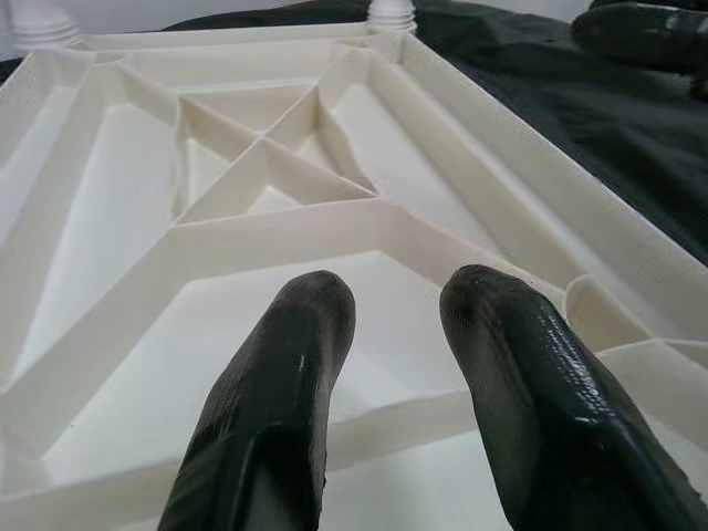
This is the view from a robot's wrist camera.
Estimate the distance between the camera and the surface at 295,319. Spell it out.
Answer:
Three inches.
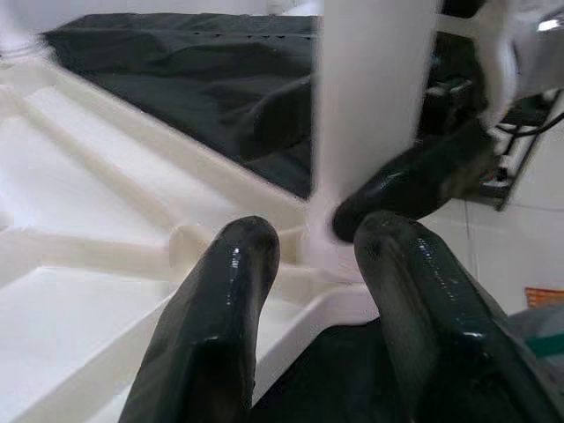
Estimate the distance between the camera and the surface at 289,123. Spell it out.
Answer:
Seven inches.
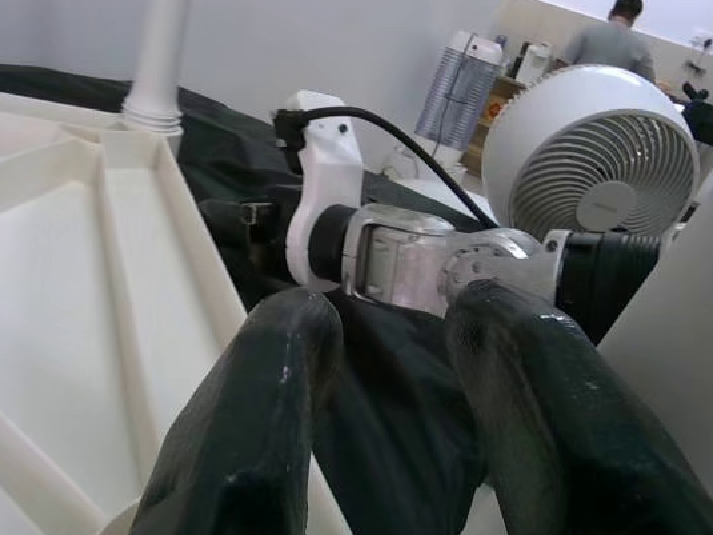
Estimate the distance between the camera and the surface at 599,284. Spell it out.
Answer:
Eleven inches.
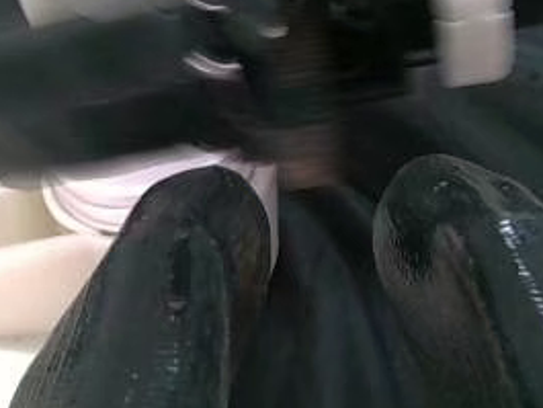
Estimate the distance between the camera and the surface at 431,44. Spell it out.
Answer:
Five inches.
